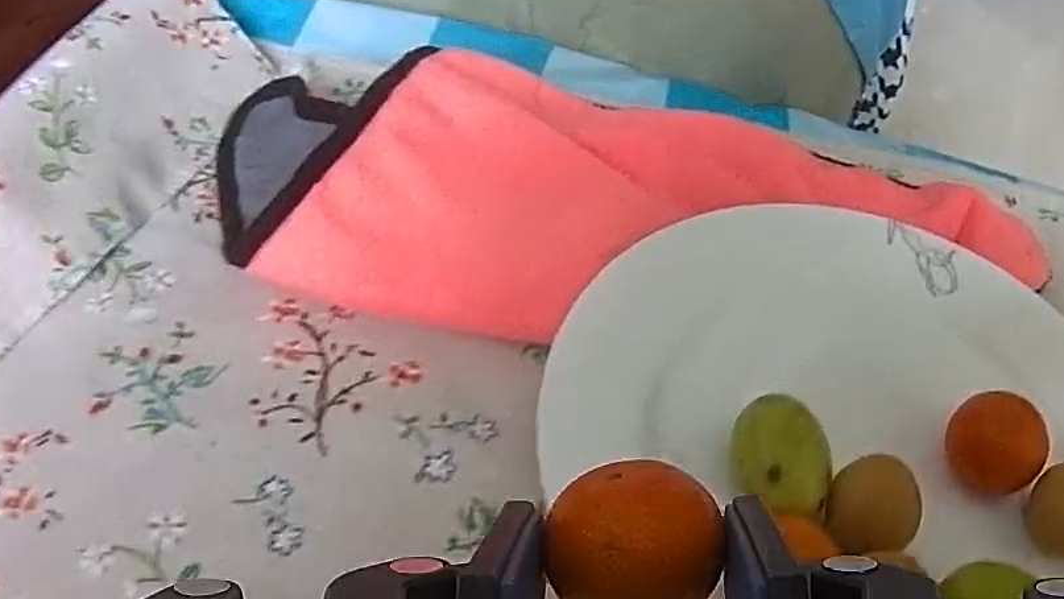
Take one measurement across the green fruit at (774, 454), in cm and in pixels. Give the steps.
Real size ≈ 2.6 cm
Endpoints: (732, 454), (829, 454)
Size in pixels = 829 − 732 = 97 px
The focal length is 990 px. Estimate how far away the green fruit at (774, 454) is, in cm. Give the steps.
Distance = focal length × real size / size in pixels = 990 × 2.6 / 97 = 26.5 cm
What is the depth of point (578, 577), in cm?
13.3
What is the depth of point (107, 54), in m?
0.327
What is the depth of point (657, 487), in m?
0.138
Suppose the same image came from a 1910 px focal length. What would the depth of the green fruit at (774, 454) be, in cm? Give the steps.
Distance = focal length × real size / size in pixels = 1910 × 2.6 / 97 = 51.2 cm
